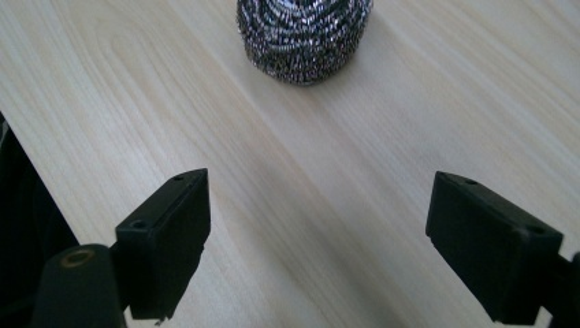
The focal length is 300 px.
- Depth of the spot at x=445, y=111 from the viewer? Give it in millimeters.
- Roughly 143 millimeters
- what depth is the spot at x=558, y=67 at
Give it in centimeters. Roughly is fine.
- Roughly 14 centimeters
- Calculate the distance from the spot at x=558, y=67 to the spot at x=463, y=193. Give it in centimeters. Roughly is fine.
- Roughly 12 centimeters
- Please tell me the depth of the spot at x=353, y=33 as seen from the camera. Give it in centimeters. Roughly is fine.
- Roughly 12 centimeters
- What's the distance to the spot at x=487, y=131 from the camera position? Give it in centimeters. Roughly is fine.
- Roughly 14 centimeters
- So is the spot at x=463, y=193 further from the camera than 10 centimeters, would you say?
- No
